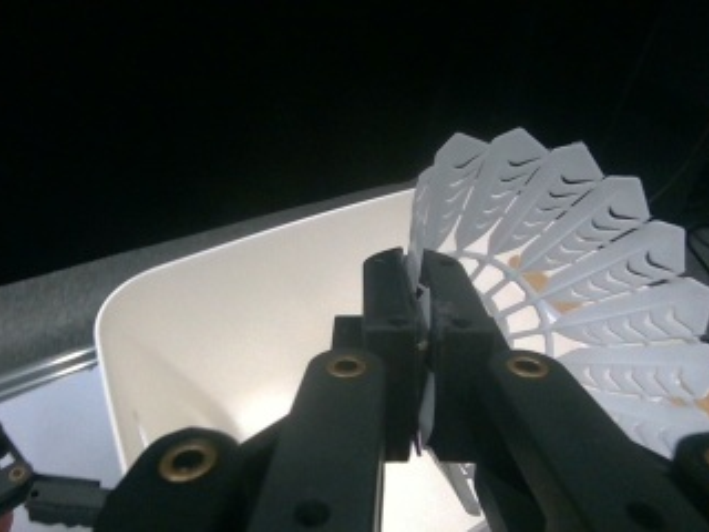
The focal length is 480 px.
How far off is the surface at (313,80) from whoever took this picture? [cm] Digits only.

118

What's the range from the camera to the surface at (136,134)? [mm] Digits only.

1066

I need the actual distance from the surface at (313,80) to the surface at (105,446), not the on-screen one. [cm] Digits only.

103

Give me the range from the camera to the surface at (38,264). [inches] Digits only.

45

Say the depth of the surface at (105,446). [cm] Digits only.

34

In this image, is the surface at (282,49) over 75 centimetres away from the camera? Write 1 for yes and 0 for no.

1

